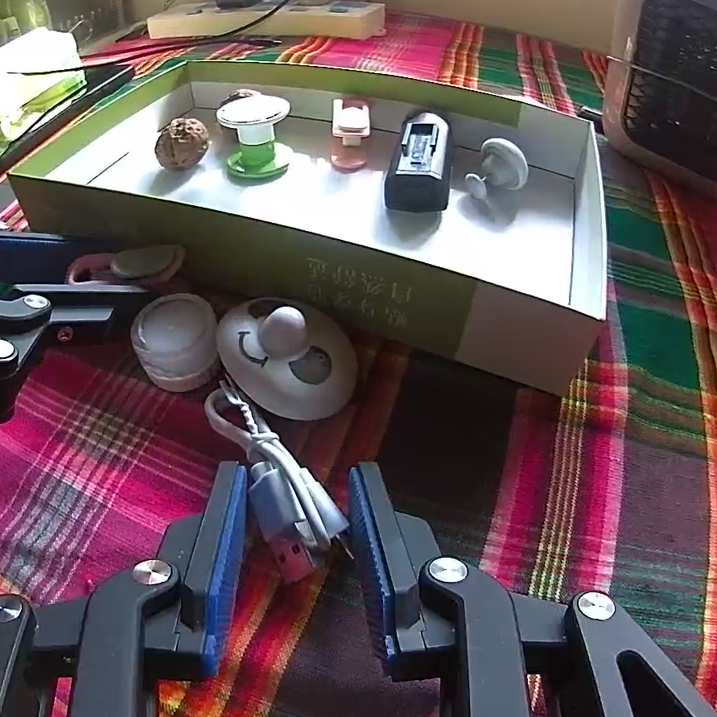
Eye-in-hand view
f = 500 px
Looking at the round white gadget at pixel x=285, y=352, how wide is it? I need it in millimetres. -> 42 mm
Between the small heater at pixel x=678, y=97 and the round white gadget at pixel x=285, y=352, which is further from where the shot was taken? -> the small heater
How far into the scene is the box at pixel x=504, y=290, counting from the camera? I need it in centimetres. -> 12.2 cm
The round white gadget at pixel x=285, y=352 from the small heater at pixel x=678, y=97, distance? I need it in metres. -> 0.261 m
